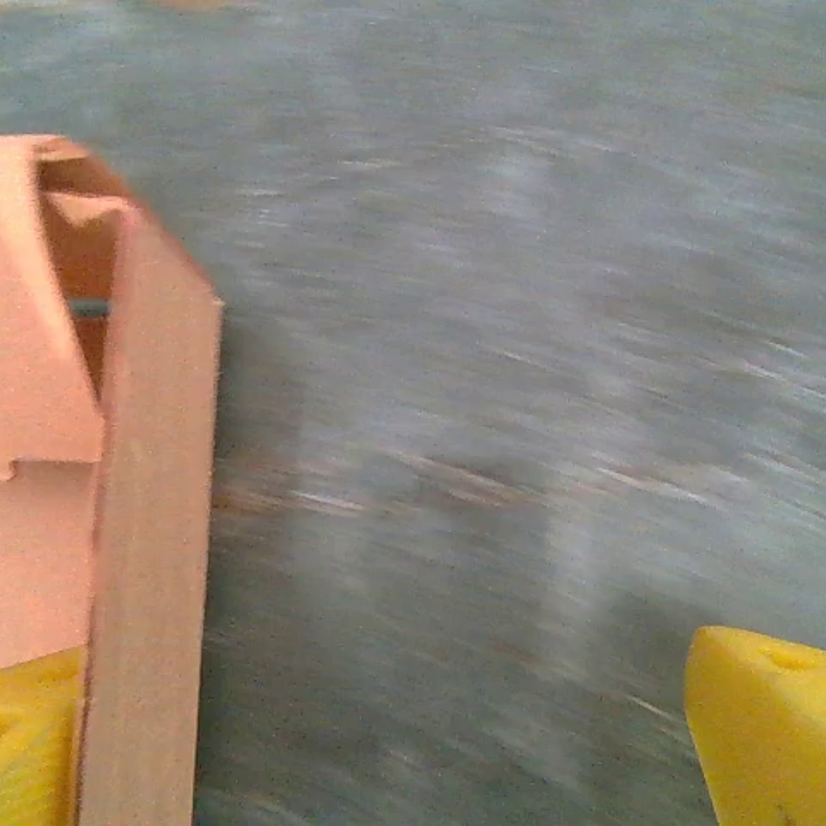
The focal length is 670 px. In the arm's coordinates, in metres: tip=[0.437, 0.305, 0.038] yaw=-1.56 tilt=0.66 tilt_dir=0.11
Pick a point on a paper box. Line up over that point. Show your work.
Paper box: pixel (36, 431)
Going straight down, the gripper lands at: (429, 644)
Error right in the image: about -0.050 m
Error up in the image: about 0.031 m
Image right, in the arm's axes = (cos(yaw), sin(yaw)) = (cos(-1.56), sin(-1.56)) = (0.011, -1.000)
Image up, in the arm's axes = (-sin(yaw), cos(yaw)) = (1.000, 0.011)
Move = error right * image right + error up * image up = -0.050 * (0.011, -1.000) + 0.031 * (1.000, 0.011) = (0.030, 0.050) m
Target = tip + move = (0.437, 0.305) + (0.030, 0.050) = (0.467, 0.355) m
Distance to move = sqrt(0.030^2 + 0.050^2) = 0.058 m
Lined up before moving (within 0.02 m)? 0.058 >= 0.02, so no
